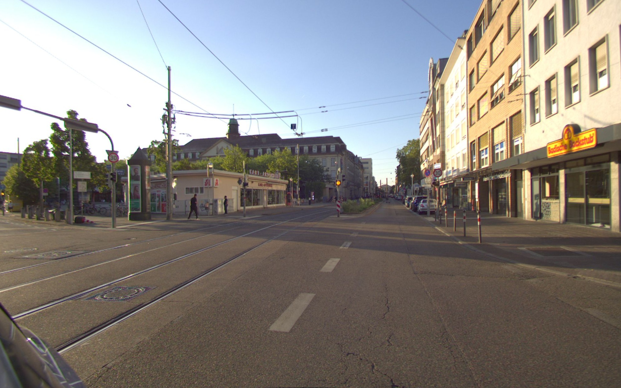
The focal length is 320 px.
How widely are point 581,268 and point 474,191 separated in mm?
25624

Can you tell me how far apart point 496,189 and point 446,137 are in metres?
20.4

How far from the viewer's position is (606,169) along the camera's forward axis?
1136cm

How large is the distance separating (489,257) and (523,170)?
492 inches

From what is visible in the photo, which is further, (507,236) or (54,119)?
(54,119)

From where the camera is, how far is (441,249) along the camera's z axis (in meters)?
9.54

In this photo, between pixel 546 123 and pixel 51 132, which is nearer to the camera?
pixel 546 123

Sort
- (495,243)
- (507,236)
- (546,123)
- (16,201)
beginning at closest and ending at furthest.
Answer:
(495,243) < (507,236) < (546,123) < (16,201)

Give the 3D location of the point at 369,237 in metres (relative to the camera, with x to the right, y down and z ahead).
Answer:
(2.52, 1.71, 12.74)

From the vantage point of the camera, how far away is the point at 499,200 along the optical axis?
23888mm

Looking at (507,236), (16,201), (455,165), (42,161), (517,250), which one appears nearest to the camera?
(517,250)

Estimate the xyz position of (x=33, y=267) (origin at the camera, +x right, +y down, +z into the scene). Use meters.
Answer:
(-6.26, 1.67, 7.41)

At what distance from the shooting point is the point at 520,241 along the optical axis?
10601 millimetres

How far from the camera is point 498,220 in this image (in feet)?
67.2

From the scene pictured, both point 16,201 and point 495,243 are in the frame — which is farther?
point 16,201

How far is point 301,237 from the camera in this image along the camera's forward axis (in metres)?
12.9

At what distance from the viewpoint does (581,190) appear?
13.8m

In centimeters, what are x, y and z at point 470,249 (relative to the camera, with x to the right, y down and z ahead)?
(488, 164, 957)

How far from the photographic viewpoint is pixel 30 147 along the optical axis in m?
29.9

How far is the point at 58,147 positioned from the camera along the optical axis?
24.0 meters

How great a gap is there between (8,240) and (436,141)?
4809 centimetres

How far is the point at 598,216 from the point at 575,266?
899cm

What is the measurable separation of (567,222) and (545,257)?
7984 millimetres
